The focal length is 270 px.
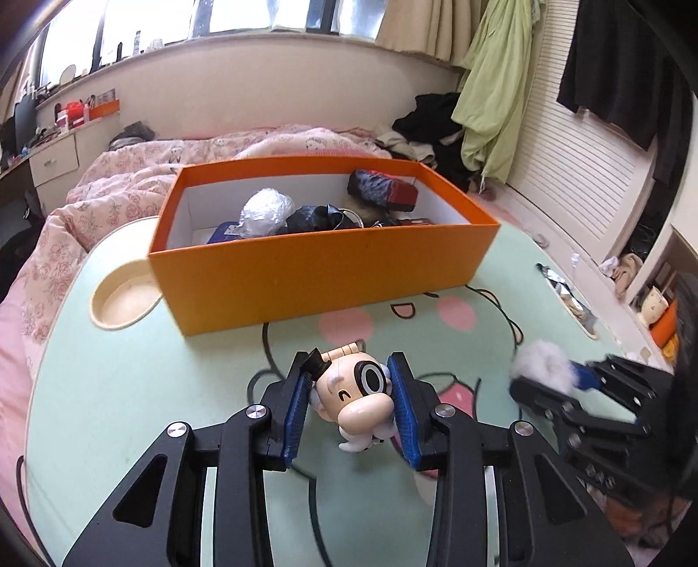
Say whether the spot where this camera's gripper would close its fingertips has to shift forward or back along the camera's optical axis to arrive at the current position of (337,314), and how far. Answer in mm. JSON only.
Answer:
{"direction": "forward", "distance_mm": 54}

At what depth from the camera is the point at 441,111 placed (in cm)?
99.6

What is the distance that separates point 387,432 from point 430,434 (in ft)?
0.103

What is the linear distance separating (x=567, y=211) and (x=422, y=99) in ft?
2.862

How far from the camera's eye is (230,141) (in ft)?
2.627

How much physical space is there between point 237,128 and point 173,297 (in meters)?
1.341

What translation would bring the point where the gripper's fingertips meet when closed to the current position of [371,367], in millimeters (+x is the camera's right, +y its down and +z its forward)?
(10, -5, -26)

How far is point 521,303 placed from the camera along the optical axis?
22.9 centimetres

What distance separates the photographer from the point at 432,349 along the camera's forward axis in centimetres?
17.4

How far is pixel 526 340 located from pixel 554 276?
0.147 metres

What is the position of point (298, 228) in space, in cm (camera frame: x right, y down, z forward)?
(-3.3, -4.3, 17.6)

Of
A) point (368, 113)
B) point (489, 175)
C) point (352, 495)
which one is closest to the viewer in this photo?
point (352, 495)

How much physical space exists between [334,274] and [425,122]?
1.274 meters

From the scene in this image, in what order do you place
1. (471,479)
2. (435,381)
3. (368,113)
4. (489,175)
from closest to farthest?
(471,479) → (435,381) → (489,175) → (368,113)

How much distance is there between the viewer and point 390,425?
0.096m

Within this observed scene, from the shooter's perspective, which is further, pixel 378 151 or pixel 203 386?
pixel 378 151

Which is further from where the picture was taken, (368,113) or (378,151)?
(368,113)

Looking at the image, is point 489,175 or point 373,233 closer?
point 373,233

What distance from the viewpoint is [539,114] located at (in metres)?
0.685

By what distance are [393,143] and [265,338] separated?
1261 mm

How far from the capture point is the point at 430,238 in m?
0.162

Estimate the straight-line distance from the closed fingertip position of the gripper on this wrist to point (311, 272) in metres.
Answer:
0.056

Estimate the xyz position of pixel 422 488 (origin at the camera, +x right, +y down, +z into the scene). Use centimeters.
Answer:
(3.8, 10.1, 10.7)

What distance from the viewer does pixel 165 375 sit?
12.8 cm

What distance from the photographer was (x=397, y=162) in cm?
24.6

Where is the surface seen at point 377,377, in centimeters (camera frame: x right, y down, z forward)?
(1.2, 3.4, 10.4)

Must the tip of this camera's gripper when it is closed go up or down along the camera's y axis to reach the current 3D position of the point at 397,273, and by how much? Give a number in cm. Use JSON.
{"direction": "up", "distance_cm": 4.7}
